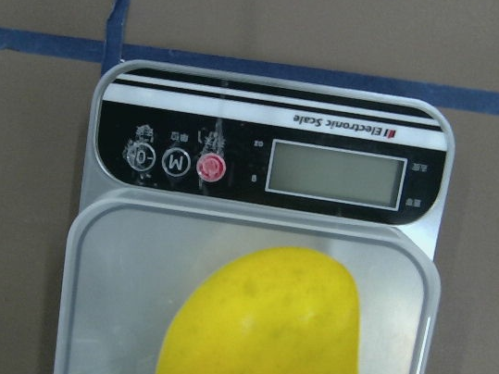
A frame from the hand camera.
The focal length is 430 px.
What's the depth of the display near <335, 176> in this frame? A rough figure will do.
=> 18 centimetres
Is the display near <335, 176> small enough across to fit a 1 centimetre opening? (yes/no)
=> no
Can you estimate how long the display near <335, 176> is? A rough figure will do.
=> 5 centimetres
